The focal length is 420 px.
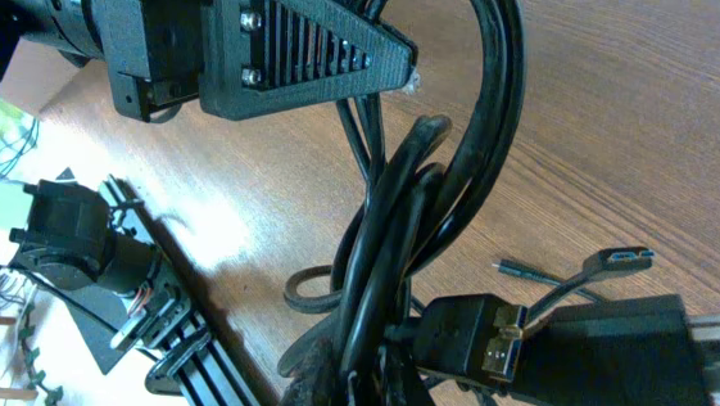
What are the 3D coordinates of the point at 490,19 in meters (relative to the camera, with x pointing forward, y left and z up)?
(0.119, -0.038, 0.052)

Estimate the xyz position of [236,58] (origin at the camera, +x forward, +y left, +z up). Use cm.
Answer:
(16.8, 4.9, 5.8)

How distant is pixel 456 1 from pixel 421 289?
385 millimetres

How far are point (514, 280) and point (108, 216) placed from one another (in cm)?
40.4

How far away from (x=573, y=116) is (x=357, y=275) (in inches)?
15.71

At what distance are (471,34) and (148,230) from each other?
47.7 cm

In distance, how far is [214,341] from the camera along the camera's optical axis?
1.413ft

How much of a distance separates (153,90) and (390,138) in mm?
346

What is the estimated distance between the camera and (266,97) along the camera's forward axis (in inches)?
6.82

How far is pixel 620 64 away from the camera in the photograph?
1.381 feet

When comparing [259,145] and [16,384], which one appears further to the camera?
[16,384]

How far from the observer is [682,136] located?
0.367 metres

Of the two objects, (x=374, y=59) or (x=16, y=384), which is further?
(x=16, y=384)

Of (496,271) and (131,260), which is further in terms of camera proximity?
(131,260)

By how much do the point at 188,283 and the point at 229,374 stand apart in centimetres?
14.3

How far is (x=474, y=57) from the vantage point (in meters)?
0.494

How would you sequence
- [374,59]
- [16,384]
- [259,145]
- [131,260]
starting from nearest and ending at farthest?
[374,59] → [131,260] → [259,145] → [16,384]

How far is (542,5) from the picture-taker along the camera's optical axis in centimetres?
49.1

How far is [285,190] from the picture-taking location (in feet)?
1.670

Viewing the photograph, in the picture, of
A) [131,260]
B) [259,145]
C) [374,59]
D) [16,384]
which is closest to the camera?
[374,59]

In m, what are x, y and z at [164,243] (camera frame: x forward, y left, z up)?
(0.547, 0.255, -0.053)

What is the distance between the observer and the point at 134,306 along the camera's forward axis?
46.8cm

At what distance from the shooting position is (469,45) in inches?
19.90
